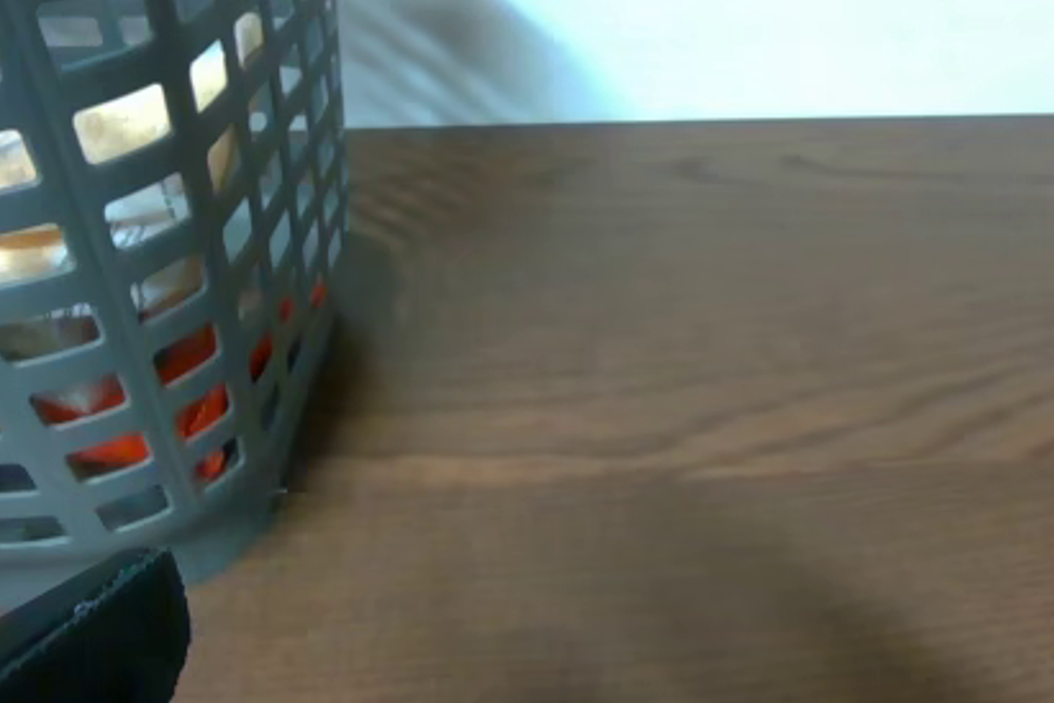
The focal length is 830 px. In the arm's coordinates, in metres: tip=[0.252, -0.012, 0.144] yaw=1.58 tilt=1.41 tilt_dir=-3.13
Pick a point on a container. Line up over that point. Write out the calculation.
Container: at (203, 193)
Spot straight below the gripper: below the picture
Error right in the picture ≈ -0.111 m
Error up in the picture ≈ 0.135 m
Picture right, in the arm's axes = (cos(yaw), sin(yaw)) = (cos(1.58), sin(1.58)) = (-0.009, 1.000)
Picture up, in the arm's axes = (-sin(yaw), cos(yaw)) = (-1.000, -0.009)
Move = error right × picture right + error up × picture up = -0.111 × (-0.009, 1.000) + 0.135 × (-1.000, -0.009) = (-0.134, -0.112) m
New position = tip + move = (0.252, -0.012) + (-0.134, -0.112) = (0.118, -0.124) m
Distance to move = √((-0.134)² + (-0.112)²) = 0.175 m
Already lined up (within 0.02 m)? 0.175 ≥ 0.02, so no
